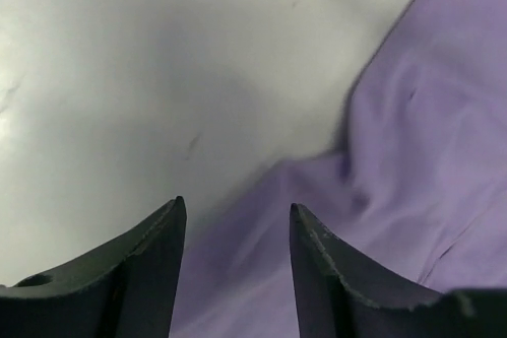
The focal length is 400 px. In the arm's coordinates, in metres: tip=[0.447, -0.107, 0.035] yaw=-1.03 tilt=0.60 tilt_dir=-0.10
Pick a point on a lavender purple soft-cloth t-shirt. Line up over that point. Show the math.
Lavender purple soft-cloth t-shirt: at (451, 185)
Going straight down, the gripper lands at: (217, 183)
Offset right in the image ≈ 0.132 m
Offset up in the image ≈ -0.022 m
Image right, in the arm's axes = (cos(yaw), sin(yaw)) = (cos(-1.03), sin(-1.03)) = (0.515, -0.857)
Image up, in the arm's axes = (-sin(yaw), cos(yaw)) = (0.857, 0.515)
Move = offset right * image right + offset up * image up = 0.132 * (0.515, -0.857) + (-0.022) * (0.857, 0.515) = (0.049, -0.124) m
Goal = tip + move = (0.447, -0.107) + (0.049, -0.124) = (0.496, -0.231) m
Length of the move = sqrt(0.049^2 + (-0.124)^2) = 0.133 m
Lined up to begin with (within 0.02 m)? 0.133 >= 0.02, so no
